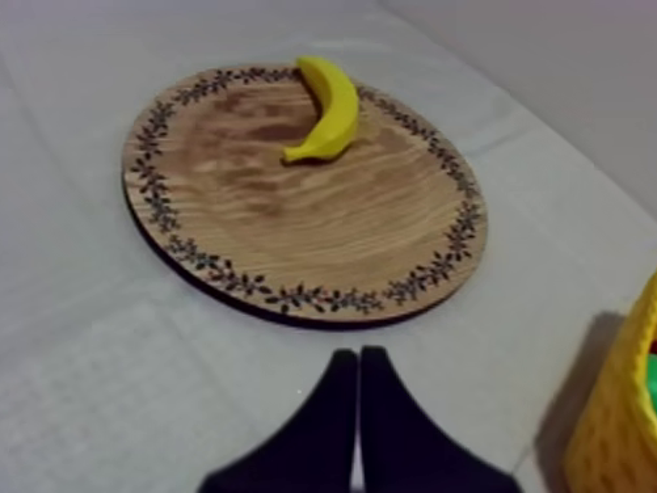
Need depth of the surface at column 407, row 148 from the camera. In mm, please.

472 millimetres or so.

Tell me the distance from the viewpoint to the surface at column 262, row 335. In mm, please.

The depth is 309 millimetres.

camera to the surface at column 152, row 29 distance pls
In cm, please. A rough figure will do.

About 51 centimetres from the camera.

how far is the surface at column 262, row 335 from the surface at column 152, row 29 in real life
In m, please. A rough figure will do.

approx 0.39 metres

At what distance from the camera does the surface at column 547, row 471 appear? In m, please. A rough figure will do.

It's 0.29 metres away.

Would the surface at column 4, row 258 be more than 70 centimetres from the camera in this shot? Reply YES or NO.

NO

